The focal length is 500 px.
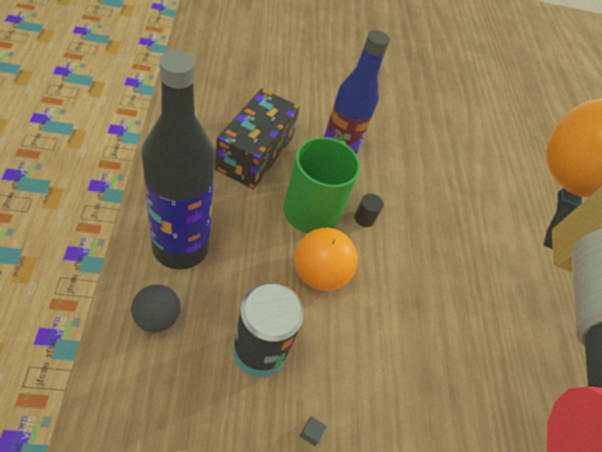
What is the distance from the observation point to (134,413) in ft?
1.79

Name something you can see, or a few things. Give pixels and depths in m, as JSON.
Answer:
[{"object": "ball", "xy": [155, 308], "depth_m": 0.563}, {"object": "box", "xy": [256, 137], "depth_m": 0.718}]

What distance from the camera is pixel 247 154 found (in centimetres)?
70.2

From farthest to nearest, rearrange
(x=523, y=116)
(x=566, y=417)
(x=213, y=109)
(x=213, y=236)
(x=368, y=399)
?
(x=523, y=116), (x=213, y=109), (x=213, y=236), (x=368, y=399), (x=566, y=417)

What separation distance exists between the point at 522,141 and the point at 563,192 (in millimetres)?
549

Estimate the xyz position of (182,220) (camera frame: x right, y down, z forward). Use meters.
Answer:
(-0.135, -0.006, 0.567)

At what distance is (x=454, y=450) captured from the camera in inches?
23.16

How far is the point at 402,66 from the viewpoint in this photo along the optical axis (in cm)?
100.6

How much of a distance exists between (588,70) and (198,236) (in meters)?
1.01

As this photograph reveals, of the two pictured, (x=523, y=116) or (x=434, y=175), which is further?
(x=523, y=116)

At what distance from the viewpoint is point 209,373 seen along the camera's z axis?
23.09 inches

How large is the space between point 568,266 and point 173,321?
414 millimetres

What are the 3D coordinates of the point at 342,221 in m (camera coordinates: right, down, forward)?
(0.063, -0.006, 0.752)

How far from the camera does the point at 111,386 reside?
1.831 ft

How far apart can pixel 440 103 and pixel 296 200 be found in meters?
0.44

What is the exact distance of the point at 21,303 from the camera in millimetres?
1467

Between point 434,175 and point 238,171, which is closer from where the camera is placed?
point 238,171

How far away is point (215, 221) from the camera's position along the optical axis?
0.71 meters
